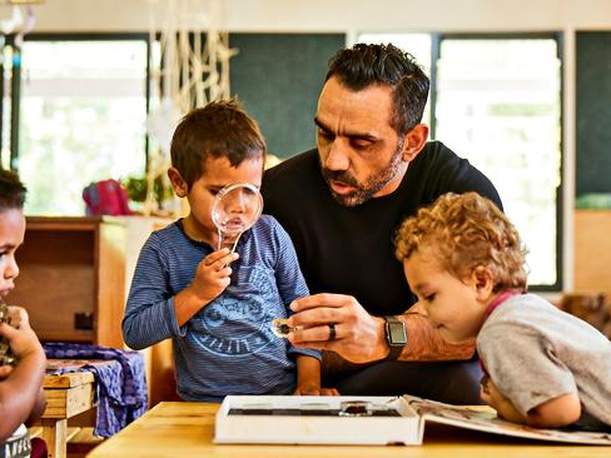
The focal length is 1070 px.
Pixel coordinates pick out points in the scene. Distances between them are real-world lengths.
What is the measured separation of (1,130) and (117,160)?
1087 millimetres

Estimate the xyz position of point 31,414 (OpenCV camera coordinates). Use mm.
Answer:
(-450, 306, 1750)

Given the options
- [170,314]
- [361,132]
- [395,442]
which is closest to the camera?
[395,442]

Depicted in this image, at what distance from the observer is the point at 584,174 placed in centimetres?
948

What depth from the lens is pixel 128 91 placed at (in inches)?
381

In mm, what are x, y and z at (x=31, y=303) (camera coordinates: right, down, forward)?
(-1039, 283, 4040)

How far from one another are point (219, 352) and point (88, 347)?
1.03 m

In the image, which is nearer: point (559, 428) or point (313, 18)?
point (559, 428)

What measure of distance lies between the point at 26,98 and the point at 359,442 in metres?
8.90

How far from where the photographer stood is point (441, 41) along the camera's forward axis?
374 inches

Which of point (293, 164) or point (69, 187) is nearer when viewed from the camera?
point (293, 164)

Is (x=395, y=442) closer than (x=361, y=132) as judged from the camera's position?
Yes

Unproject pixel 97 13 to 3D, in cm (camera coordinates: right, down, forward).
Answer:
(-191, -197, 973)

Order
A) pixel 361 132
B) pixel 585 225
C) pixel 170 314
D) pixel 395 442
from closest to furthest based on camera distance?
pixel 395 442 < pixel 170 314 < pixel 361 132 < pixel 585 225

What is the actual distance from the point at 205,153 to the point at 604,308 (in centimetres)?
602

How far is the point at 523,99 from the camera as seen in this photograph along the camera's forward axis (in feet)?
31.0

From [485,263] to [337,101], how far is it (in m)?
0.83

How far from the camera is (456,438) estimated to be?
1.50 m

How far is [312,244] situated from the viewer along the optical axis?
2.50m

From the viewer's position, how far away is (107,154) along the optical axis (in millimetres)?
9786

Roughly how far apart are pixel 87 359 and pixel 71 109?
23.8 feet

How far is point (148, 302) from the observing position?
6.83 feet

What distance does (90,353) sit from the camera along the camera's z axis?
291cm
